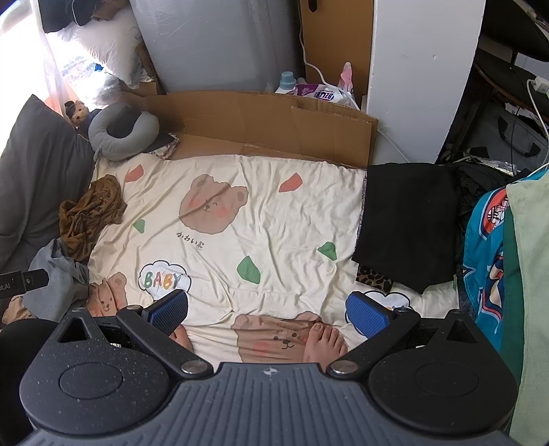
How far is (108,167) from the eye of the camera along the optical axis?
84.1 centimetres

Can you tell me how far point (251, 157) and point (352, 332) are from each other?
2.072 feet

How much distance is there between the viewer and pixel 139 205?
79.9 centimetres

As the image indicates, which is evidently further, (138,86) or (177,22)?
(138,86)

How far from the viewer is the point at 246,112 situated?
78.4 centimetres

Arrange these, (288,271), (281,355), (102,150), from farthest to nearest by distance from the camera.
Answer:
(102,150)
(288,271)
(281,355)

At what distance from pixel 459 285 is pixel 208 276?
2.261 feet

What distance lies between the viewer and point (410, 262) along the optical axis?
0.553m

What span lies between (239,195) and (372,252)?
426 millimetres

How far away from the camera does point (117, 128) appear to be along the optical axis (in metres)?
0.824

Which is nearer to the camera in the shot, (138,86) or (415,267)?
(415,267)

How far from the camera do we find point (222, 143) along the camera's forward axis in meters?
0.942

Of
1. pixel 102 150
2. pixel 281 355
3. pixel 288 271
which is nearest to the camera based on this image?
pixel 281 355

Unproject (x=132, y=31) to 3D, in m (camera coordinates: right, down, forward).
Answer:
(-0.502, -0.723, 0.607)

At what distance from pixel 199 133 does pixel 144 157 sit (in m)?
0.253

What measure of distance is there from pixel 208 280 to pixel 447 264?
0.632 meters

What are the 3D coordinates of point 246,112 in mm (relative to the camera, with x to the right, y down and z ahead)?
(-83, -396, 783)

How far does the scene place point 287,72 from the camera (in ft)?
2.356

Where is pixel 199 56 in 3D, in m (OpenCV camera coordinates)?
(-0.238, -0.577, 0.675)

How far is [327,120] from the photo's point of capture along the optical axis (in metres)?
0.656

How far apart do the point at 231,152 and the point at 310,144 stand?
297 mm

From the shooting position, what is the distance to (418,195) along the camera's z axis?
580mm

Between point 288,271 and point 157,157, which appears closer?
point 288,271
